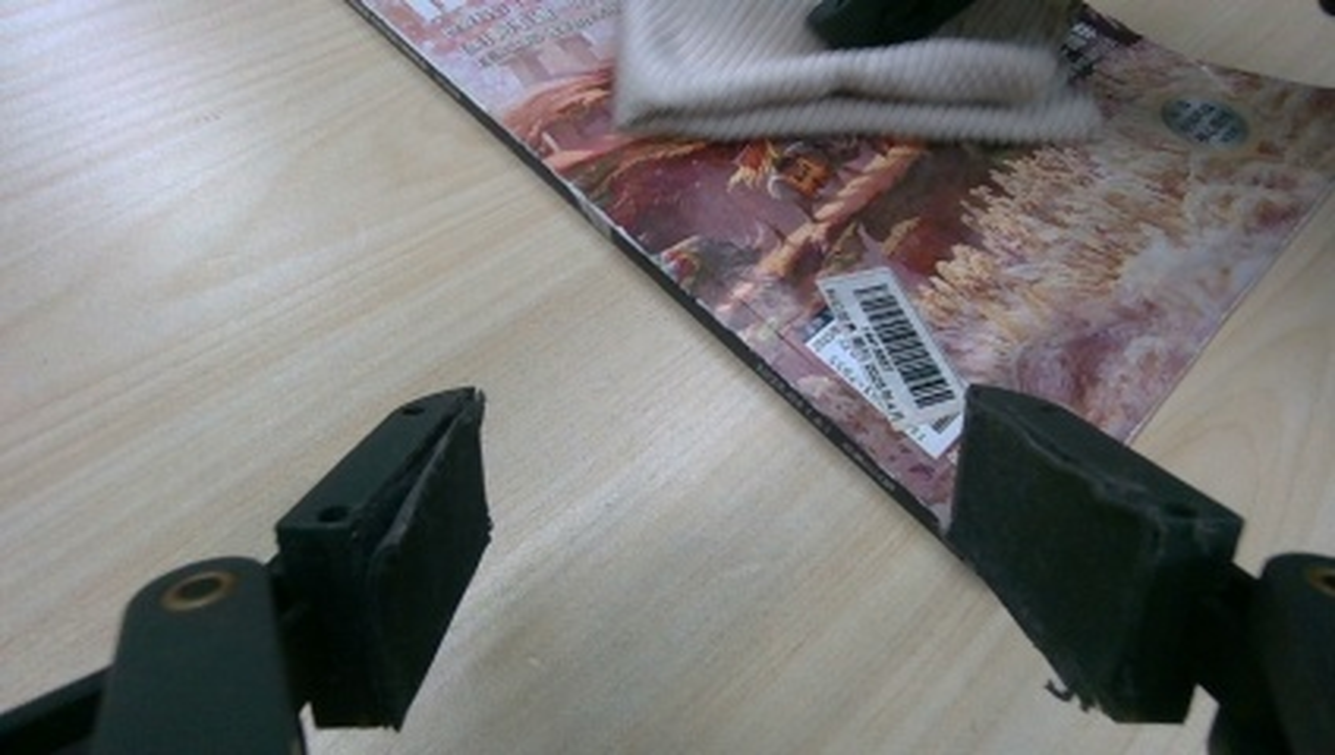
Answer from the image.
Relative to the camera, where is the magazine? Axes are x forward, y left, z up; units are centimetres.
(16.2, -5.6, 2.6)
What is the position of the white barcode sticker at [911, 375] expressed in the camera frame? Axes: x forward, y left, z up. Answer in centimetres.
(14.6, -5.2, 0.0)
